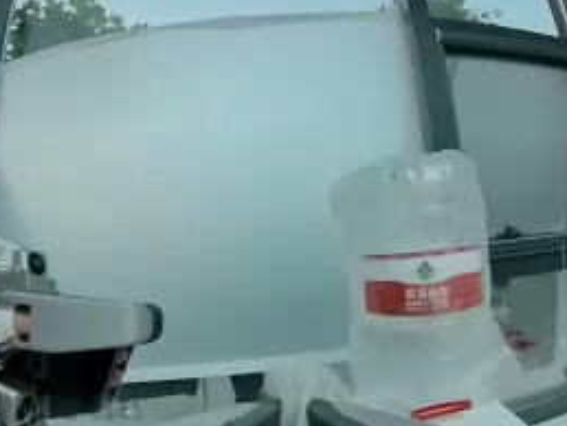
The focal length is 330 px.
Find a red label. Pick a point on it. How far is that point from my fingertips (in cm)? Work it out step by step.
Where the fingertips would meet: at (271, 394), depth ~ 10.7 cm
Red label: at (387, 297), depth ~ 51.8 cm
Ahead = object depth - fingertip depth = 51.8 - 10.7 = 41.1 cm
Right of the fingertips ~ 16.1 cm
Down from the fingertips ~ 4.2 cm
Straight-line distance = sqrt(ahead**2 + right**2 + down**2) = sqrt(41.1**2 + 16.1**2 + 4.2**2) = 44.3 cm
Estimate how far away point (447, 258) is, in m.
0.481
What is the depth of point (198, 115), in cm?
106.7
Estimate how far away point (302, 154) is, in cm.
108.1
